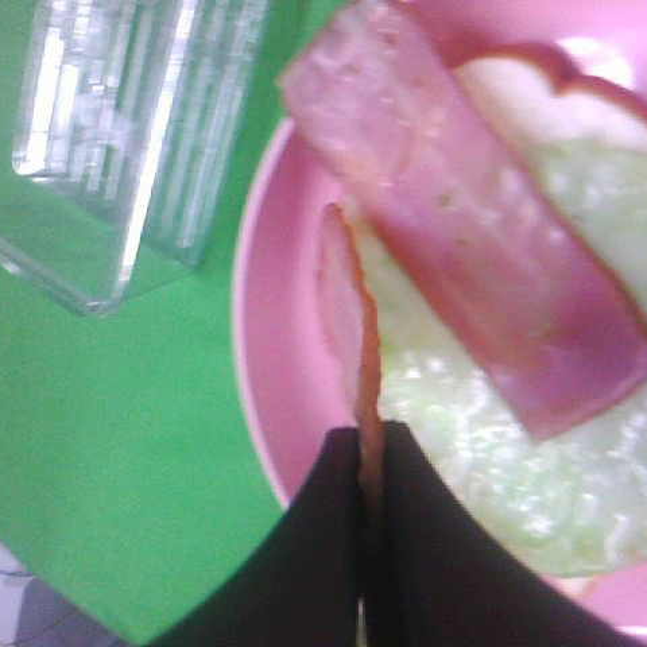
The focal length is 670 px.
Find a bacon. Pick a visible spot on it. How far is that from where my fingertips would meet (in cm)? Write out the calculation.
Where the fingertips would meet: at (356, 474), depth ≈ 12.0 cm
Bacon: at (564, 343), depth ≈ 16.2 cm
Ahead = object depth - fingertip depth = 16.2 - 12.0 = 4.2 cm
Right of the fingertips ≈ 5.0 cm
Down from the fingertips ≈ -2.1 cm
Distance = √(ahead² + right² + down²) = √(4.2² + 5.0² + (-2.1)²) = 6.9 cm
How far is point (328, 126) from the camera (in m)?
0.183
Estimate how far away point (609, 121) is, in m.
0.157
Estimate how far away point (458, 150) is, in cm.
16.7
